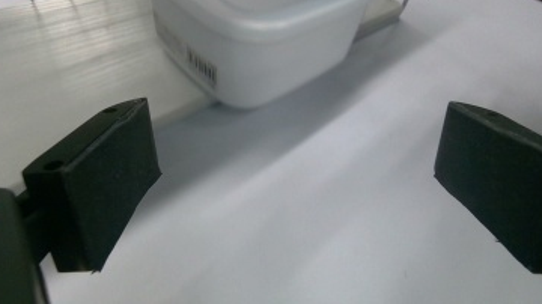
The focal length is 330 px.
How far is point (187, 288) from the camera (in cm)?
14.6
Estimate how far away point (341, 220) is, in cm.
18.0
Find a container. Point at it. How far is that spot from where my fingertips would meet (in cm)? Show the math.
Where the fingertips would meet: at (303, 129), depth ≈ 11.2 cm
Container: at (259, 3), depth ≈ 15.9 cm
Ahead = object depth - fingertip depth = 15.9 - 11.2 = 4.7 cm
Right of the fingertips ≈ -1.7 cm
Down from the fingertips ≈ -6.0 cm
Straight-line distance = √(ahead² + right² + down²) = √(4.7² + (-1.7)² + (-6.0)²) = 7.8 cm
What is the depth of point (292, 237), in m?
0.17
